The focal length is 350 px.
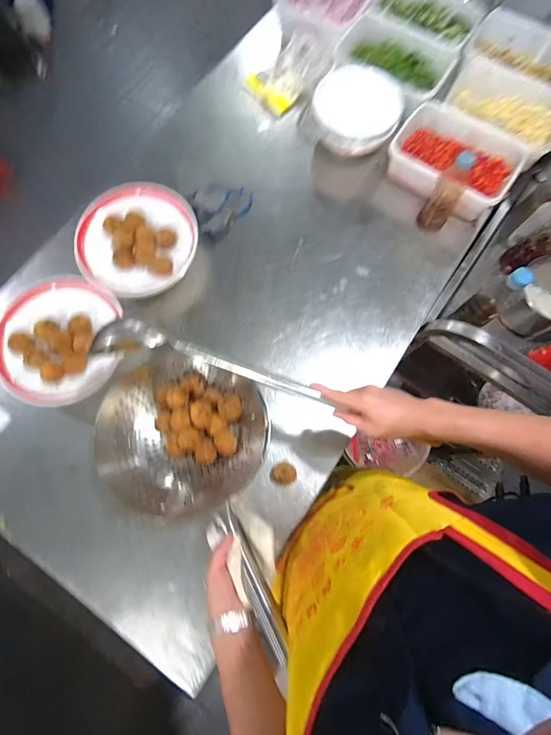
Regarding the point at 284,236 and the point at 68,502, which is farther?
the point at 284,236

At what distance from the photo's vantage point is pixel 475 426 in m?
0.422

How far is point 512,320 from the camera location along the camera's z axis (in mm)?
818

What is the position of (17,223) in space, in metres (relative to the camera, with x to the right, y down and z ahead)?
(-1.280, -0.717, 1.753)

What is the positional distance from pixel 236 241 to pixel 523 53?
89.9 cm

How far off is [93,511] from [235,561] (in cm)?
33.8

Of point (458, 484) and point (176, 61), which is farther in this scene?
point (176, 61)

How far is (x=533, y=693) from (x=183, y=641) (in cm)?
62.1

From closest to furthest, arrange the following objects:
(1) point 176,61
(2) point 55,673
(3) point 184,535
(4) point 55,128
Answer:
(3) point 184,535 → (2) point 55,673 → (4) point 55,128 → (1) point 176,61

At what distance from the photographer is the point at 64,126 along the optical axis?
1794 millimetres

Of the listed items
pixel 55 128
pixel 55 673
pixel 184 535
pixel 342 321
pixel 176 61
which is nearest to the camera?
pixel 184 535

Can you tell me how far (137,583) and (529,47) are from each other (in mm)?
1521

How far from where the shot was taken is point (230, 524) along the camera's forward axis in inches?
21.73

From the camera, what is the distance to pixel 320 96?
30.85 inches

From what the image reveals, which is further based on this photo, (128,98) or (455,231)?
(128,98)

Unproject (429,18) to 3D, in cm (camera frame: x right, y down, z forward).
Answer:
(39.7, -89.7, 90.7)

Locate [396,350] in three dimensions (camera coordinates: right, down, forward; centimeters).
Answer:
(25.2, -3.5, 73.7)

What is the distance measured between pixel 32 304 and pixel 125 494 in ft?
1.331

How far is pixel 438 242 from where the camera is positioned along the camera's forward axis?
2.615 ft

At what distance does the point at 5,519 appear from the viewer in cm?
64.2

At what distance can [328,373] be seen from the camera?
0.740 meters

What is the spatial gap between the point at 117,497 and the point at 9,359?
0.330 meters

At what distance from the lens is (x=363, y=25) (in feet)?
2.831
